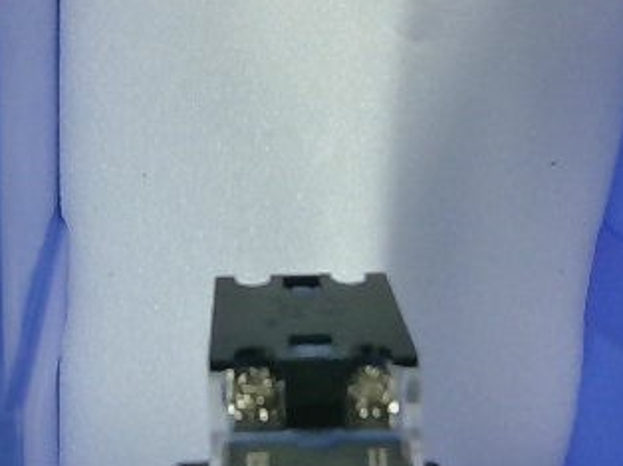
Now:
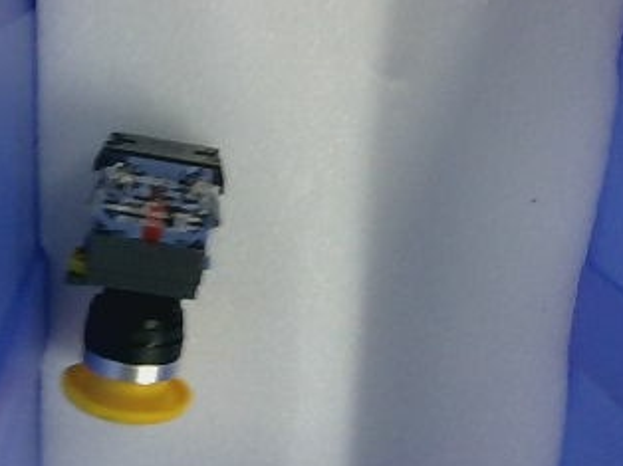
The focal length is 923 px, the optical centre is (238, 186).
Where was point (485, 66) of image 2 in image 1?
[508, 29]
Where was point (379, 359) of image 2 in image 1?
hidden
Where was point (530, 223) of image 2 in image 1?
[551, 186]
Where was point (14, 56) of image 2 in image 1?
[46, 17]
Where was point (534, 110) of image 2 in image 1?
[556, 72]
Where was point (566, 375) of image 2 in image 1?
[583, 337]
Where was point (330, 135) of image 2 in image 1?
[354, 99]
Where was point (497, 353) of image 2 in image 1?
[516, 316]
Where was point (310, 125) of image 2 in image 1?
[335, 89]
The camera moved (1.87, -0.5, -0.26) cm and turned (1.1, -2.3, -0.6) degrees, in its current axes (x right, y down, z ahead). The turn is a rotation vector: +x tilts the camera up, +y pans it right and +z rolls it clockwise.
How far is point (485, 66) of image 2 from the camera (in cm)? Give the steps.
Match in image 1: (508, 29)
Lens distortion: small
Without the rotation = (508, 29) rotated by (-1.1, 2.3, 0.6) degrees = (549, 48)
Shift in x = 549 - 485 = 64 px
Pixels from centre = 549 - 238 = 311 px
Depth = (focal length × move right - pixels from centre × move ahead) / shift = (923 × 1.87 - 311 × (-0.26)) / 64 = (1726.01 - (-80.86)) / 64 = 1806.87 / 64 = 28.2 cm
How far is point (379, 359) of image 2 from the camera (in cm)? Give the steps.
Match in image 1: hidden, so can't triangulate
Depth ≈ 30.2 cm
